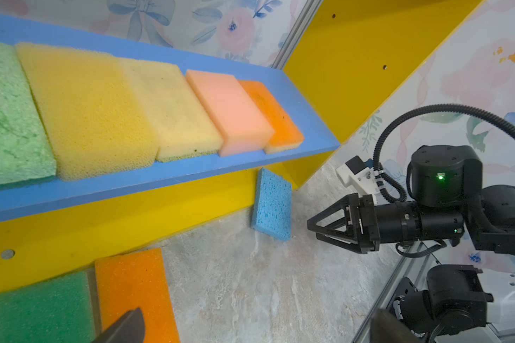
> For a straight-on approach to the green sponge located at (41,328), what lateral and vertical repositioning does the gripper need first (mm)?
Left by 191 mm, down by 112 mm.
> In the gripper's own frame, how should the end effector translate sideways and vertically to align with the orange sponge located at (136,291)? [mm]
Left by 130 mm, down by 126 mm.
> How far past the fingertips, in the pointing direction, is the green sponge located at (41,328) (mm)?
76 mm.
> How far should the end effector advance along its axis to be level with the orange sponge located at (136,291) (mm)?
126 mm.
